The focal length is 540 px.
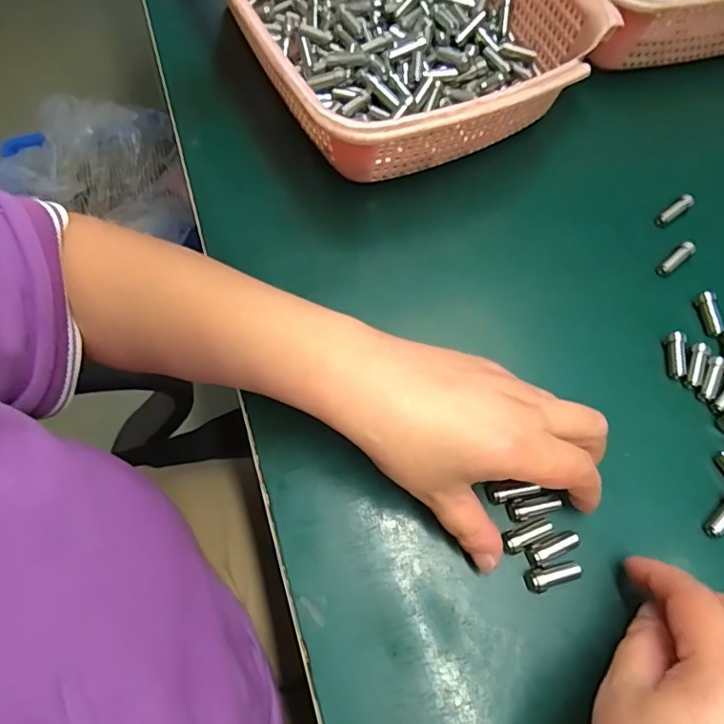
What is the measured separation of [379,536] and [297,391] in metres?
0.097

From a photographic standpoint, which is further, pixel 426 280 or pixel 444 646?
pixel 426 280

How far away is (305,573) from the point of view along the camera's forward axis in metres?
0.273

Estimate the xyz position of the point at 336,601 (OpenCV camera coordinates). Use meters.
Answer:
(-0.013, 0.119, 0.268)

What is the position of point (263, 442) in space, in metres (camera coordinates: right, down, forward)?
(-0.055, 0.045, 0.300)

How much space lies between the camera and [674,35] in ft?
1.275

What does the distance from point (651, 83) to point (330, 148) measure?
26.8 centimetres

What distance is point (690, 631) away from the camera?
210mm

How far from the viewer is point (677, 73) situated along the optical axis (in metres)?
0.426

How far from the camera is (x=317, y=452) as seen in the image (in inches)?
11.54

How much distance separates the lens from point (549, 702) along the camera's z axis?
0.254 metres

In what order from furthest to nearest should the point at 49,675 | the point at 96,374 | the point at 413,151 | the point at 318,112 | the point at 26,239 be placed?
the point at 96,374 > the point at 413,151 > the point at 318,112 > the point at 26,239 > the point at 49,675

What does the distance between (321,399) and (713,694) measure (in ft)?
0.583

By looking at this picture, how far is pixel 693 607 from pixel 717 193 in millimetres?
296

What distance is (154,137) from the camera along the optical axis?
105.4 centimetres

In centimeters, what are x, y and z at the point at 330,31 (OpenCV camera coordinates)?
(-2.3, -23.7, 38.7)

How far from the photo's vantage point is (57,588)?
20.6cm

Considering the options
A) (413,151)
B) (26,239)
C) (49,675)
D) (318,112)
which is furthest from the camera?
(413,151)

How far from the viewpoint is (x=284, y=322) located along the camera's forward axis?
9.80 inches

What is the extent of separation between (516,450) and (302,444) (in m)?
0.120

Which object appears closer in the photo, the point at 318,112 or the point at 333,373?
the point at 333,373

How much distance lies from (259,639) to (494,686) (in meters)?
0.219

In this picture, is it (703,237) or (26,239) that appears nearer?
(26,239)
